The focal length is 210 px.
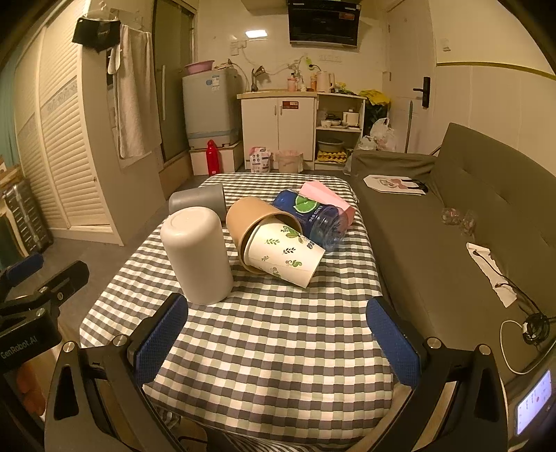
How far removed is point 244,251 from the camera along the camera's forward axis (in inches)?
9.99

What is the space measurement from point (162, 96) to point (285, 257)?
6.267 ft

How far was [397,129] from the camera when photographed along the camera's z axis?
166.3 centimetres

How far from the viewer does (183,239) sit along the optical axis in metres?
0.191

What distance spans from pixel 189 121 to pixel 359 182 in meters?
1.718

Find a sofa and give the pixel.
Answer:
(452, 243)

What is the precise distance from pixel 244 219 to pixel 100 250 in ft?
4.728

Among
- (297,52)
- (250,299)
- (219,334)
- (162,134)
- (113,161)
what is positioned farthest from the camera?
(297,52)

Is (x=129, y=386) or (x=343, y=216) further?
(x=343, y=216)

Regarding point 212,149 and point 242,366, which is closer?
point 242,366

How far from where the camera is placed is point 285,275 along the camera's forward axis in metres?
0.243

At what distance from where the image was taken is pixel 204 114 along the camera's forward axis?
5.710 feet

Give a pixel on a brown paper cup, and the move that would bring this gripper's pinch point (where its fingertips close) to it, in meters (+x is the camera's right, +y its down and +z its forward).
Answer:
(245,217), offset (-0.041, -0.056, 0.133)

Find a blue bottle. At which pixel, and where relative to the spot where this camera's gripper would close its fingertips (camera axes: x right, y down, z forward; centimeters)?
[313,216], offset (4.7, -6.0, 15.9)

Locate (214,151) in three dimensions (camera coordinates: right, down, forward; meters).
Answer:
(-0.606, -0.775, 1.872)

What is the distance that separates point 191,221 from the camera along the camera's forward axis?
206mm

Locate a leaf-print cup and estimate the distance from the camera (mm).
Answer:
(285, 254), 236 mm

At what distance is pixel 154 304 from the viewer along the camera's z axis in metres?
0.234

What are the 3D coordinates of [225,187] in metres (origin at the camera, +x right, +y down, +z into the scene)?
(-0.134, -0.116, 0.528)

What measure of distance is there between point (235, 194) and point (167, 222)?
0.968ft

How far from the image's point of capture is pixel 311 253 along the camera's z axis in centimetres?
23.6
